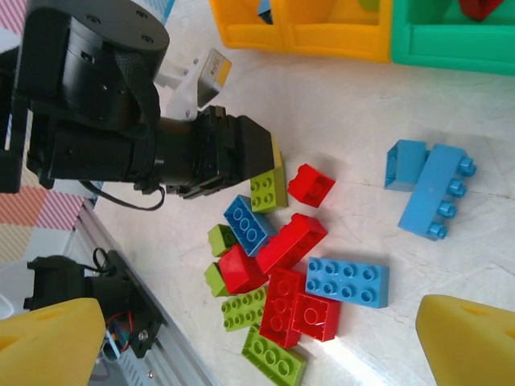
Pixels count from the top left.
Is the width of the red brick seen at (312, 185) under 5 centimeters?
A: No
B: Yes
B
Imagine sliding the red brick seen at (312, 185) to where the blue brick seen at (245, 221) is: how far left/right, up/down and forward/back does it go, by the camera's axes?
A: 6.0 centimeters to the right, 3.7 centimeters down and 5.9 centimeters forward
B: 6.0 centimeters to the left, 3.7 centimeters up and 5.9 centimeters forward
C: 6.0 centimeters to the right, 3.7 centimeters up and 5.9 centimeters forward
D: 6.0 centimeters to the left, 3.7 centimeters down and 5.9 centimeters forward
D
